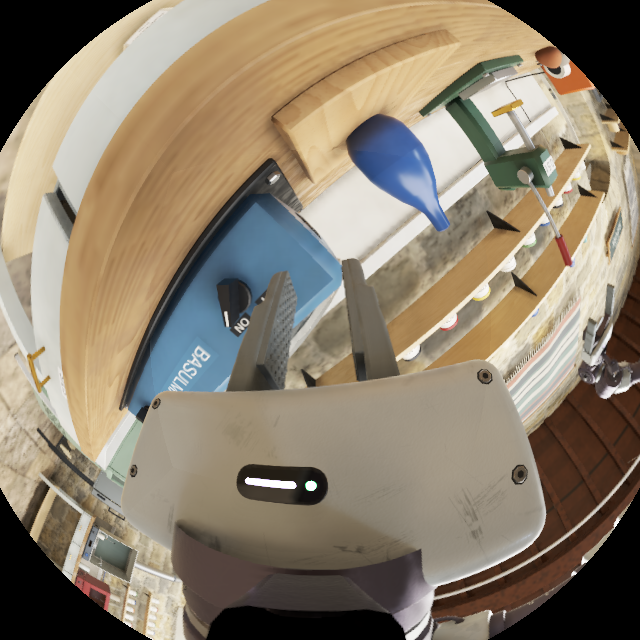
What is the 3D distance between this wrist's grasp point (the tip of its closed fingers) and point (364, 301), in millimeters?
63

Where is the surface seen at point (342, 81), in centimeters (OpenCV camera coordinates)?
(1.2, -13.1, 6.7)

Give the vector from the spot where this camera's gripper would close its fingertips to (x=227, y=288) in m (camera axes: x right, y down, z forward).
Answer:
(-0.065, 0.011, 0.003)

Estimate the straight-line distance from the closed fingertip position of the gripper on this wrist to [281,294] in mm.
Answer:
43

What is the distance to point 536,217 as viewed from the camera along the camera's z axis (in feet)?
1.596

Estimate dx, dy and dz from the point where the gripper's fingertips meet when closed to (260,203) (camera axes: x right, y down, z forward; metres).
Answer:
(-0.045, -0.057, 0.005)

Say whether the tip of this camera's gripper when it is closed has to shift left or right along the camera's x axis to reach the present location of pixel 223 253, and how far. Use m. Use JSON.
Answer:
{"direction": "left", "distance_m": 0.078}

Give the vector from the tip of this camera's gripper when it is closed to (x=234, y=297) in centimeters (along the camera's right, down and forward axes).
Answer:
(-6.5, 1.6, 1.7)

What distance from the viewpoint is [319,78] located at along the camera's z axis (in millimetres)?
66

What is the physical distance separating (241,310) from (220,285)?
3.4 centimetres

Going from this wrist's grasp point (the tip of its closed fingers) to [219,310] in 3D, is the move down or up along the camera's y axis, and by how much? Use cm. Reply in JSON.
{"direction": "down", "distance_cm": 2.5}

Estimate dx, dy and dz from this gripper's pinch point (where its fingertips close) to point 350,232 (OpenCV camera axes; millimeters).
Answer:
(107, -270, 566)

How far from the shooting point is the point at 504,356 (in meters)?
1.042

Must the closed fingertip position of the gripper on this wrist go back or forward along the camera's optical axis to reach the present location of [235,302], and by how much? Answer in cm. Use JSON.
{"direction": "forward", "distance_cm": 2.0}

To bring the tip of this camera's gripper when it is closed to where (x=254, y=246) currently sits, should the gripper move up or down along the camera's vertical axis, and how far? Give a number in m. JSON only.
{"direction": "up", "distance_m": 0.025}

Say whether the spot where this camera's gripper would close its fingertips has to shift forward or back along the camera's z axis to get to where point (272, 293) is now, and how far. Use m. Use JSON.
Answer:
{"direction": "back", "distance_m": 0.032}

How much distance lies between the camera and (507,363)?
1.081 meters

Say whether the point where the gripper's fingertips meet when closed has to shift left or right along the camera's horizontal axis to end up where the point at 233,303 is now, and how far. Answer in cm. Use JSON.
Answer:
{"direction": "left", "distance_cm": 6.6}

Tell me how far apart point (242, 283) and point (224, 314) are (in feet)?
0.097

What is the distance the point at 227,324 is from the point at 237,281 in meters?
0.035
